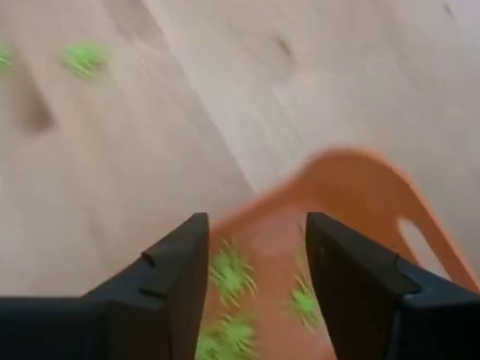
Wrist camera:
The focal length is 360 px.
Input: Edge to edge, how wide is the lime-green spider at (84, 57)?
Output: 2.6 centimetres.
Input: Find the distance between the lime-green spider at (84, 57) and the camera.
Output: 26.4 centimetres.
